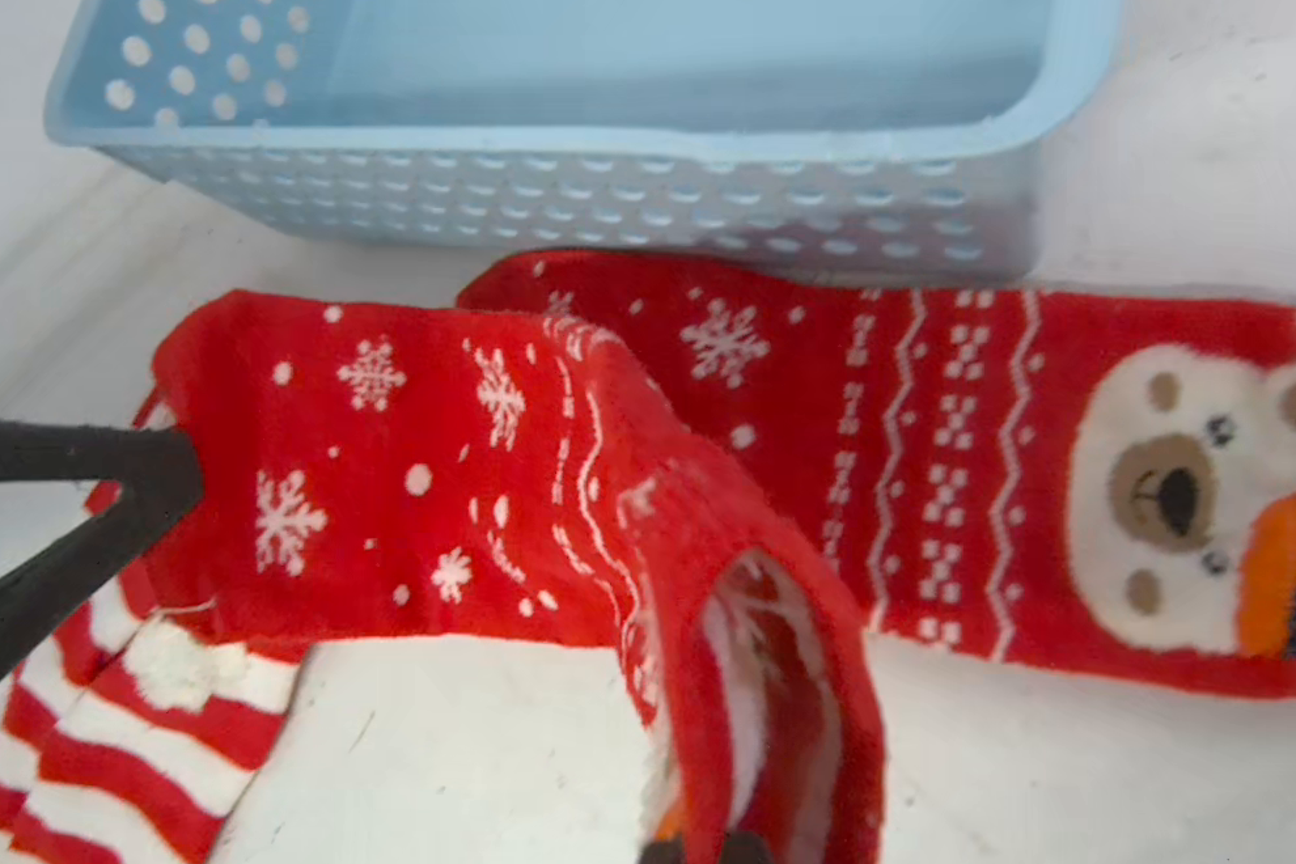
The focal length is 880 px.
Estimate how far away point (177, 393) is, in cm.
21.9
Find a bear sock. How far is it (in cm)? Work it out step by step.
Pixel: (951, 447)
Opposite edges: (922, 641), (949, 290)
Span in pixels = sqrt((949 - 922)^2 + (641 - 290)^2) = 352 px
True span: about 8.0 cm
Distance from the camera = focal length * true span / span in pixels = 880 * 8.0 / 352 = 20.0 cm
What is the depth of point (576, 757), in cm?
23.5
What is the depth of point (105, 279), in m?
0.38
